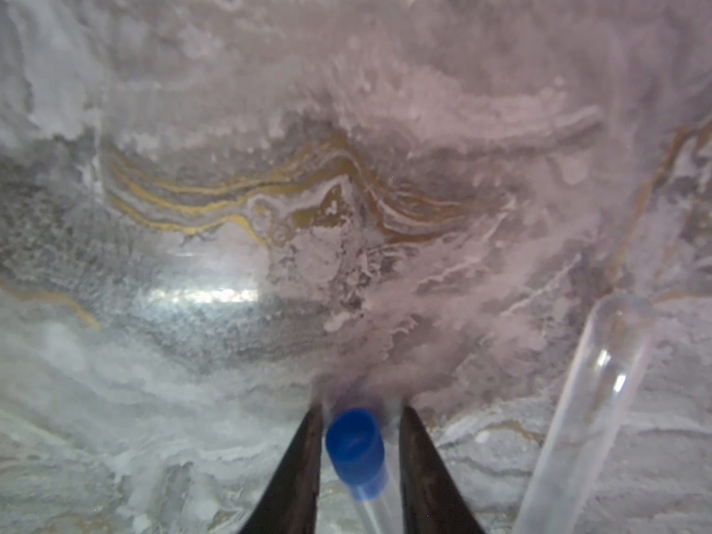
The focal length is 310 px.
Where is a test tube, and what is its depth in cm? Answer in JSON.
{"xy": [355, 445], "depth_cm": 8.7}
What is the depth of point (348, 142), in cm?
6.4
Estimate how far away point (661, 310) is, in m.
0.084
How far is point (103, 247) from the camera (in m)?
0.072
